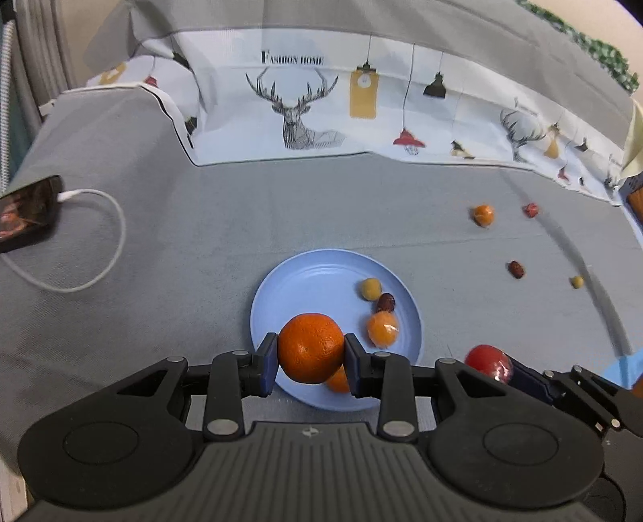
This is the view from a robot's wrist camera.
- which of the surface at <483, 123> and the surface at <226, 298> does the camera see from farther away
- the surface at <483, 123>
- Now determine: the surface at <474, 231> or the surface at <389, 272>, which is farther from the camera?
- the surface at <474, 231>
- Q: distance between the surface at <374, 462> and the surface at <385, 439>? Answer in centimetres.
- 0.9cm
- The surface at <231, 295> — depth? Answer in centimetres.
- 34.4cm
- I'd like the distance from the camera to the surface at <385, 439>. Answer in centimetres.
- 5.7cm
- what depth is the surface at <374, 462> at
Answer in centimetres.
- 4.9cm
